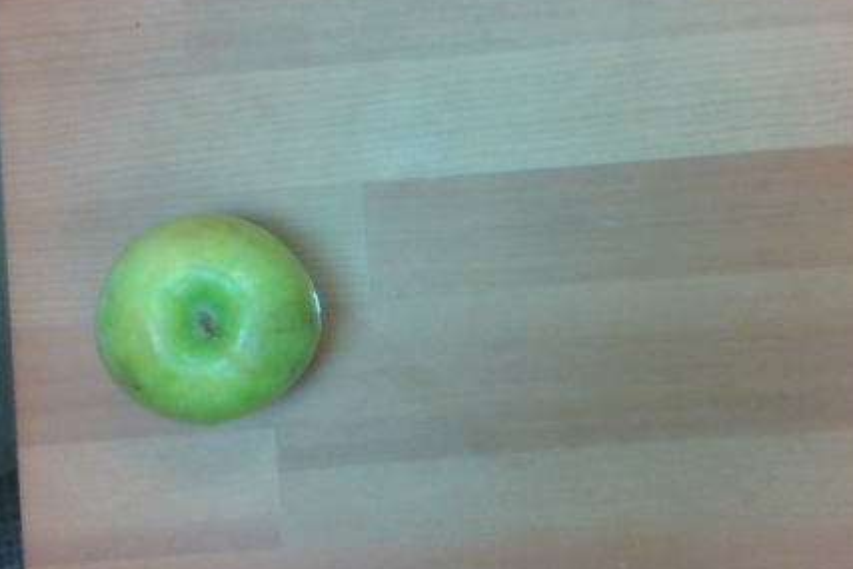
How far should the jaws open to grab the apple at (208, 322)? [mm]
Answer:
73 millimeters
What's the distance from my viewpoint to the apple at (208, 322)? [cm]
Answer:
40.9 centimeters
